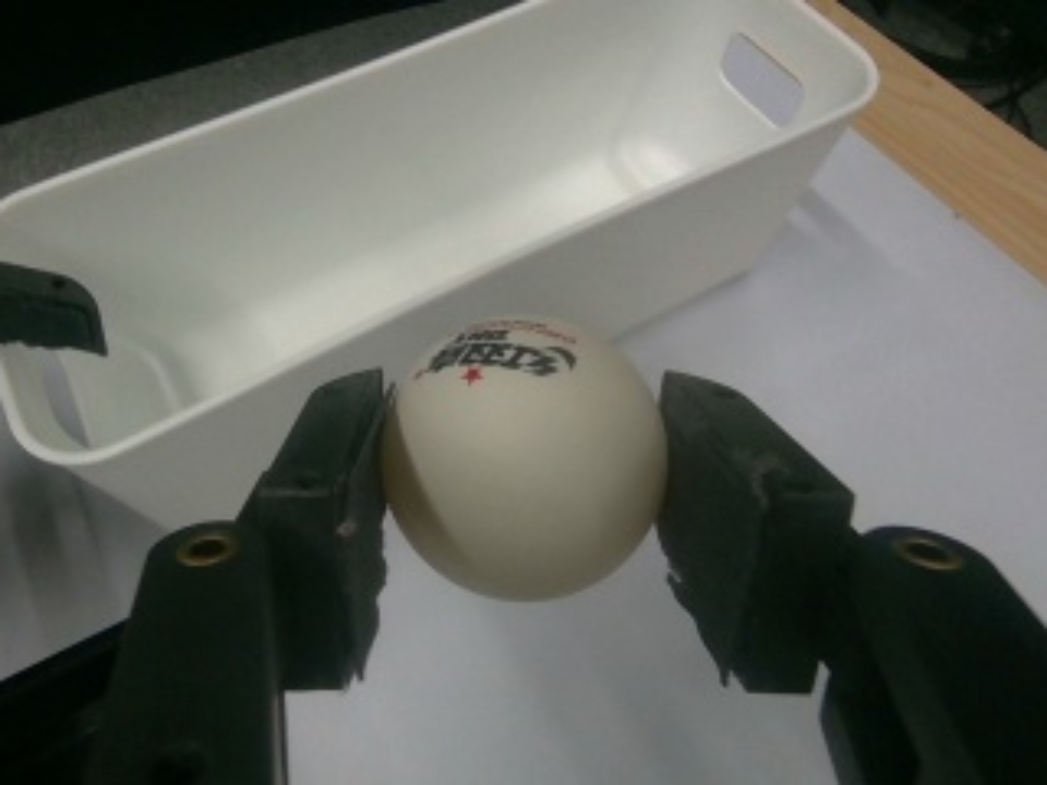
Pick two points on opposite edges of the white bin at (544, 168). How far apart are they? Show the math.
True span ≈ 27.1 cm
Edges: (4, 398), (871, 73)
Span in pixels = √((871 − 4)² + (398 − 73)²) = 926 px
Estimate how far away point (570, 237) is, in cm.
19.9
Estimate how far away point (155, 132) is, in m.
1.229
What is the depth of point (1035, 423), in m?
0.274
